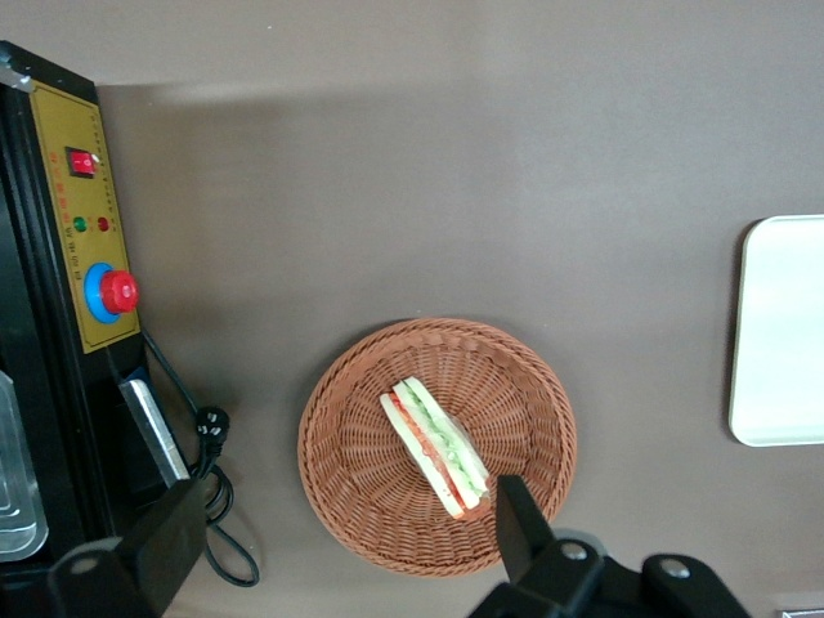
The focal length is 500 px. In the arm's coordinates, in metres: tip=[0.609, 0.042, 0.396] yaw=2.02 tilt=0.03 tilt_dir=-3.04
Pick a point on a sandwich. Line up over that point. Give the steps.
Sandwich: pixel (435, 446)
Going straight down, the gripper lands at: (399, 313)
Error right in the image ≈ 0.034 m
Error up in the image ≈ -0.120 m
Image right, in the arm's axes = (cos(yaw), sin(yaw)) = (cos(2.02), sin(2.02)) = (-0.434, 0.901)
Image up, in the arm's axes = (-sin(yaw), cos(yaw)) = (-0.901, -0.434)
Move = error right × image right + error up × image up = 0.034 × (-0.434, 0.901) + (-0.120) × (-0.901, -0.434) = (0.093, 0.083) m
Goal = tip + move = (0.609, 0.042) + (0.093, 0.083) = (0.702, 0.125) m
Distance to move = √(0.093² + 0.083²) = 0.125 m
Lined up already (within 0.02 m)? 0.125 ≥ 0.02, so no
